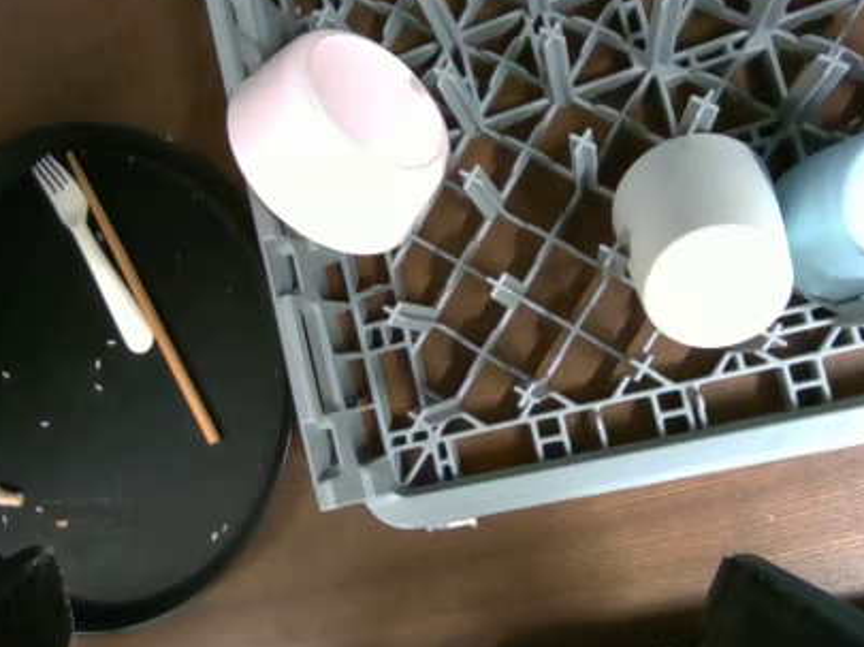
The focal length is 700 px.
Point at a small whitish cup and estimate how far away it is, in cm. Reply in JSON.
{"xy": [696, 206], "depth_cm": 28.3}
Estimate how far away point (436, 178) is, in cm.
35.5
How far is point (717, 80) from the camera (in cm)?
36.3
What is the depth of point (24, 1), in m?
0.535
